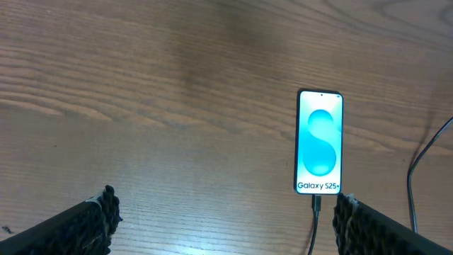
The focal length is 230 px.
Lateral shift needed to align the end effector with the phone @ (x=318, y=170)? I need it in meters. I'd say 0.138 m right.
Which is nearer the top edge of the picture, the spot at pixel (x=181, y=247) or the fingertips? The fingertips are nearer the top of the picture than the spot at pixel (x=181, y=247).
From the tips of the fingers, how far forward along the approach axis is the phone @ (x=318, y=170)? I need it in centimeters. About 21.5 cm along the axis.
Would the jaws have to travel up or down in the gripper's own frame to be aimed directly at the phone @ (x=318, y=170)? Go down.
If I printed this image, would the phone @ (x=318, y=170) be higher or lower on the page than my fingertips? The phone @ (x=318, y=170) is higher in the image.
